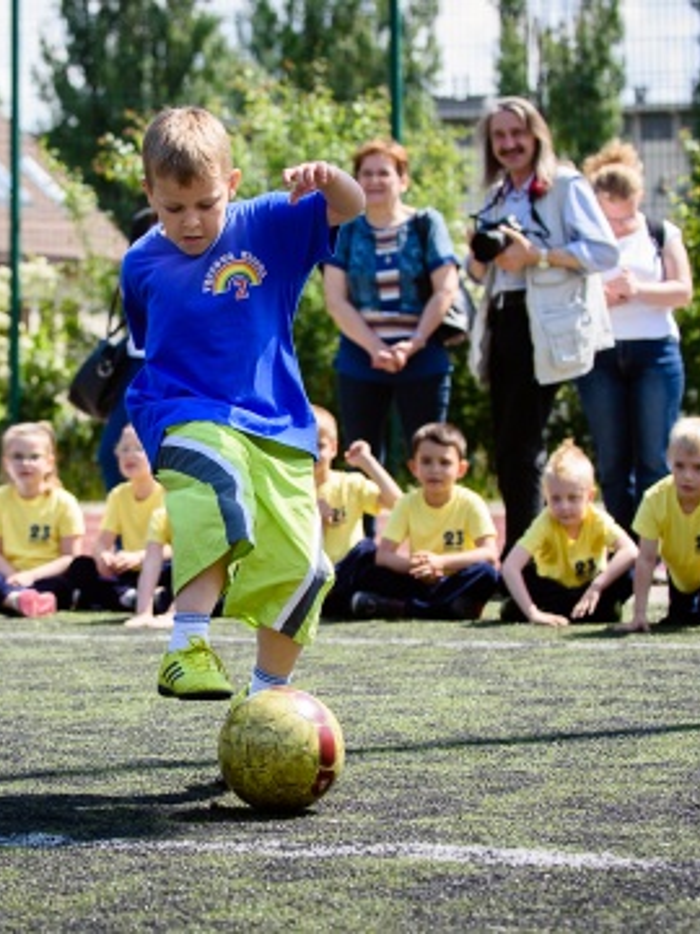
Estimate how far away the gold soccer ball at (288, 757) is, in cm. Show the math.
Edges: (216, 750), (344, 750)
True size ≈ 29.3 cm
Size in pixels = 344 - 216 = 128 px
Focal length ≈ 2170 px
Depth = focal length · true size / size in pixels = 2170 · 29.3 / 128 = 496.7 cm
